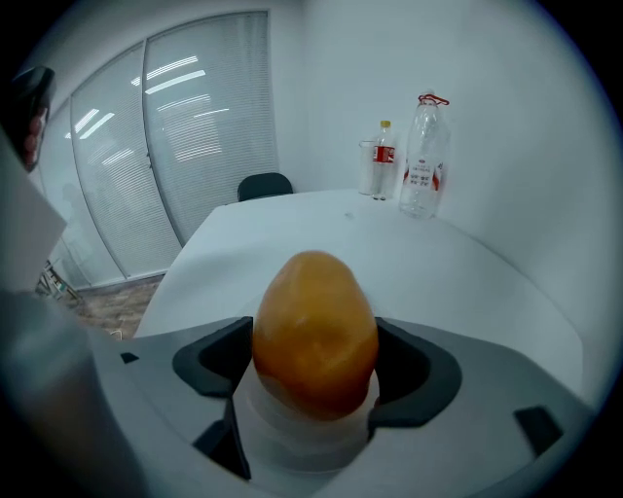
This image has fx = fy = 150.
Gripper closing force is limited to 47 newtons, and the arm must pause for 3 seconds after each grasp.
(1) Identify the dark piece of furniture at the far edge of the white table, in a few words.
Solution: A dark chair
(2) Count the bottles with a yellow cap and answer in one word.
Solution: One
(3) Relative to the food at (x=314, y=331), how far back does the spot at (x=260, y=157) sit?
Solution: 1071 mm
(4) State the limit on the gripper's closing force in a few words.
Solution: 47 newtons
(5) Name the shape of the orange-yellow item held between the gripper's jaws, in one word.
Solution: Oval
